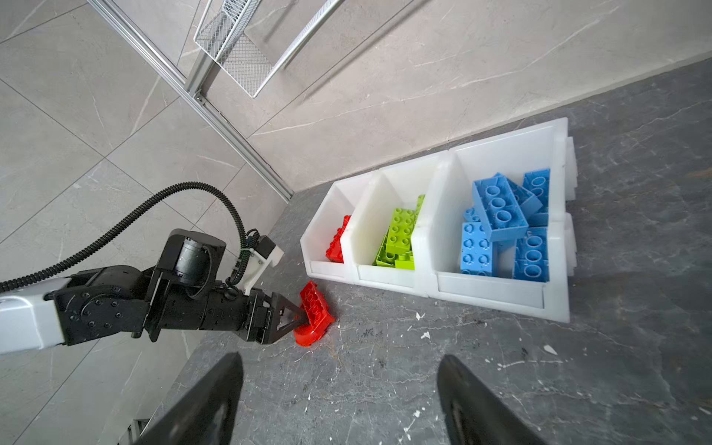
Laterally, the studs-up blue brick near (478,258) lies away from the gripper tips by 149 mm to the right.
The forward distance from the fingertips along the gripper's axis to the studs-up blue brick near (478,258) is 156 mm.
For the fingertips to be even with the blue lego near (535,178), the arm must advance 219 mm.
To center on the blue lego near (535,178), the arm must translate right.
